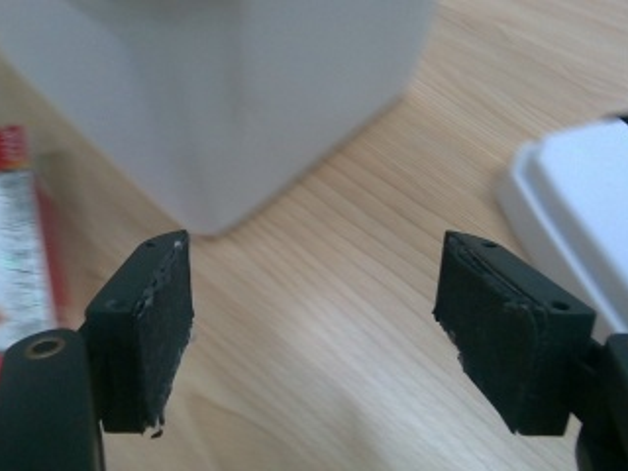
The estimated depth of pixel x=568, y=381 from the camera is seven centimetres.
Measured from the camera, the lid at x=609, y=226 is seventeen centimetres away.
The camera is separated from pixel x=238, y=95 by fourteen centimetres.
